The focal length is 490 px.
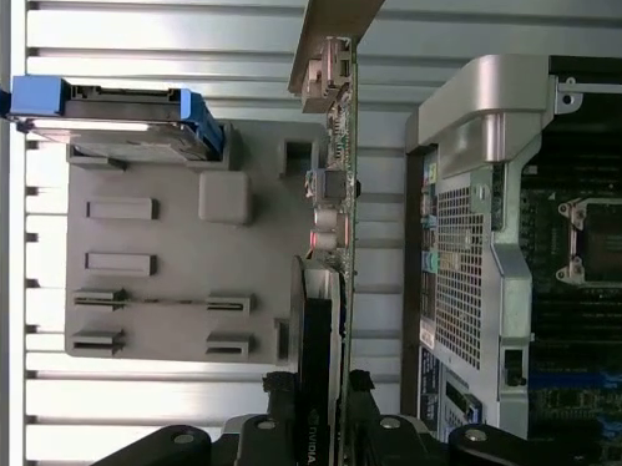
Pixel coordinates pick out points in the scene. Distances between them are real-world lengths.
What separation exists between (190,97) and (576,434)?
412 millimetres

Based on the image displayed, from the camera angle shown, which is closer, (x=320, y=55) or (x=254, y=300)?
(x=320, y=55)

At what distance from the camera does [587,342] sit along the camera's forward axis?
0.414 metres

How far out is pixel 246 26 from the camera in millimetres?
423

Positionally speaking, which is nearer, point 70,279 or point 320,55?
point 320,55

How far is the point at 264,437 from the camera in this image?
0.335ft

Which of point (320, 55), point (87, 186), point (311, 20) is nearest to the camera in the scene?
point (311, 20)

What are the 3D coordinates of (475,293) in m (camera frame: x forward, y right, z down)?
(0.298, 0.099, 0.037)

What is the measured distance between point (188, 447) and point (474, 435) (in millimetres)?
60

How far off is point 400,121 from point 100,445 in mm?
386

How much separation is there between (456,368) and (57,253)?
0.339 metres

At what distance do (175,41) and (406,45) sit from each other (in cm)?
20.1

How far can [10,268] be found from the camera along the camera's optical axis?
1.361 feet

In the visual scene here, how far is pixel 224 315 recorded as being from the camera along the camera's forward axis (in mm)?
416

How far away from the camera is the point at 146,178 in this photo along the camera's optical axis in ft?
1.349

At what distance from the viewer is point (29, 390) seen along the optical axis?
41.9 centimetres

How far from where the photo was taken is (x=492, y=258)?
10.76 inches

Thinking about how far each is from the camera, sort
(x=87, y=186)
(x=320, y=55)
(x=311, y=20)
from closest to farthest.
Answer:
(x=311, y=20), (x=320, y=55), (x=87, y=186)

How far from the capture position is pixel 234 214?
278 millimetres

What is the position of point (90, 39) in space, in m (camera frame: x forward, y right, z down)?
(0.419, -0.191, -0.168)

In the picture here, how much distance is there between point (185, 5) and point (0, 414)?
1.283 feet

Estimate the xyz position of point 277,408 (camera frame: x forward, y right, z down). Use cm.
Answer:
(12.2, -0.8, 4.4)
